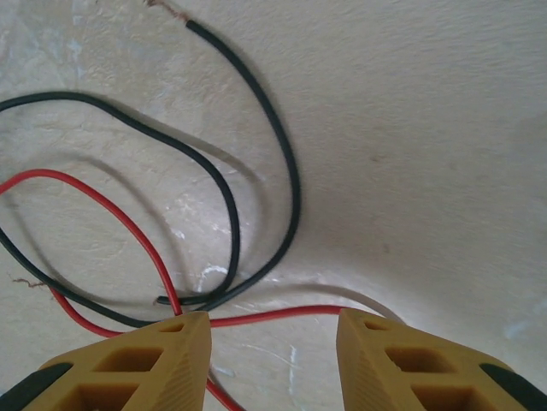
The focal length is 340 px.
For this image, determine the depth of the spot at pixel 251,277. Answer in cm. Estimated at 12.9 cm.
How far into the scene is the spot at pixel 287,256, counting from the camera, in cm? 12.5 cm, roughly.
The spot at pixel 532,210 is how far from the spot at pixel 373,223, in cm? 4.6 cm
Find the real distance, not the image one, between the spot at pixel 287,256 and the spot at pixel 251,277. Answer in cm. Looks like 1.7 cm.
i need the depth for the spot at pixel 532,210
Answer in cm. Estimated at 10.1 cm.
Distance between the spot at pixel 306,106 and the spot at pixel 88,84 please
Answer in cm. Somewhere around 8.6 cm.
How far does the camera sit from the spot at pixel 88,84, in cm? Maybe 13.0 cm.
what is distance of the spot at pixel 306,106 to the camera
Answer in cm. It's 11.1 cm away.
